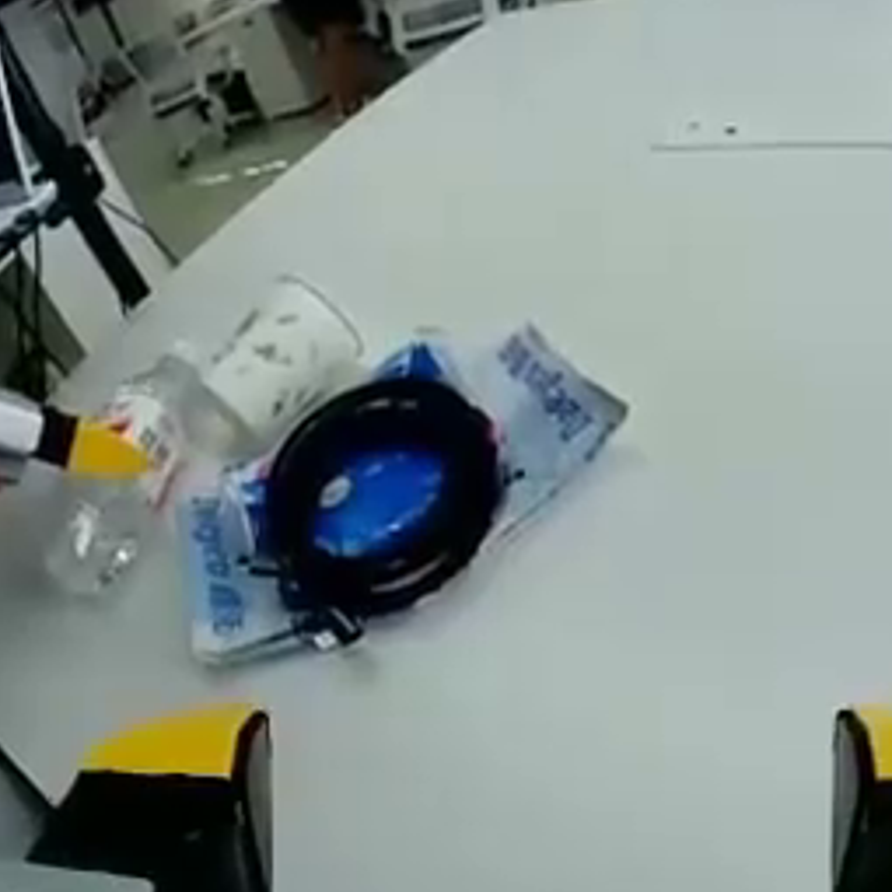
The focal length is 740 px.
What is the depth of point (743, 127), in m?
0.55
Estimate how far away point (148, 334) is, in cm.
58.6
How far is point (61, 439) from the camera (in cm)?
32.4
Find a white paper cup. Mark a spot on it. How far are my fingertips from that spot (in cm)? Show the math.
Where the fingertips would meet: pixel (592, 689), depth ≈ 12.8 cm
White paper cup: pixel (292, 341), depth ≈ 38.9 cm
Ahead = object depth − fingertip depth = 38.9 − 12.8 = 26.1 cm
Right of the fingertips ≈ -14.2 cm
Down from the fingertips ≈ -8.1 cm
Straight-line distance = √(ahead² + right² + down²) = √(26.1² + (-14.2)² + (-8.1)²) = 30.8 cm
